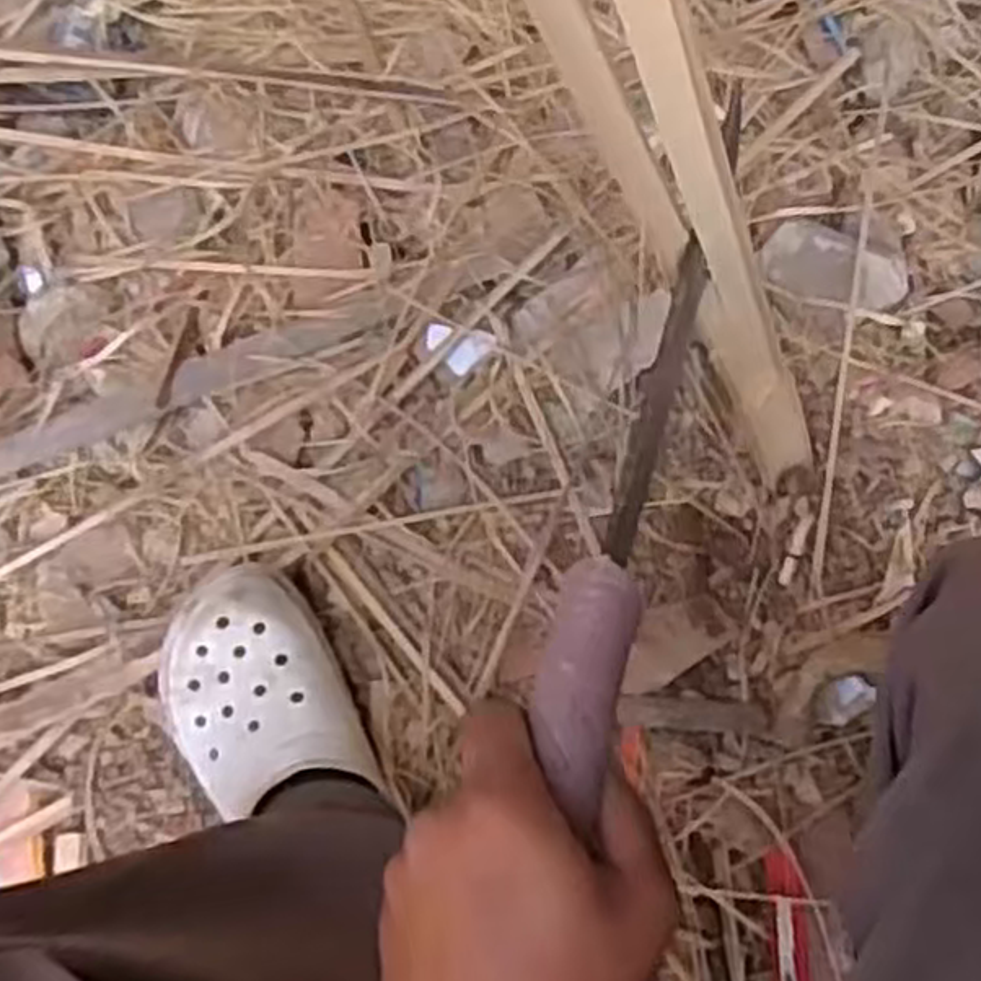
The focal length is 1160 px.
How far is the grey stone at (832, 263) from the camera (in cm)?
83.1
